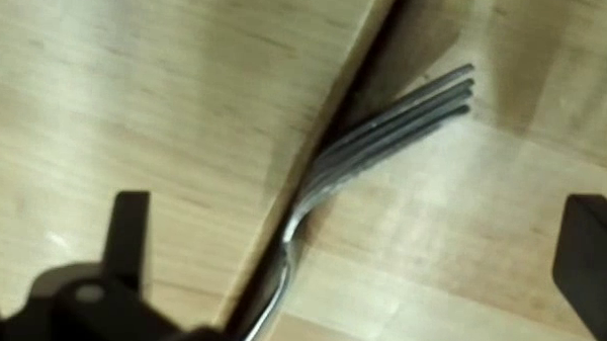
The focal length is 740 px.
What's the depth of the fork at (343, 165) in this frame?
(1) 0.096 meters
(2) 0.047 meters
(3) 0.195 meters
3
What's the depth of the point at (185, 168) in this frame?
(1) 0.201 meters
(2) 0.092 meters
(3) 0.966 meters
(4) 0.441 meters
1
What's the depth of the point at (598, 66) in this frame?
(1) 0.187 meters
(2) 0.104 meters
1
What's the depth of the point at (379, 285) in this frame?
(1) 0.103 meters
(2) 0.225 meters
2
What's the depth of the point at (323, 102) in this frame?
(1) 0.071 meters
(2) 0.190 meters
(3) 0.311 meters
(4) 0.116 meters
2
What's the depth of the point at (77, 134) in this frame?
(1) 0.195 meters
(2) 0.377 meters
1
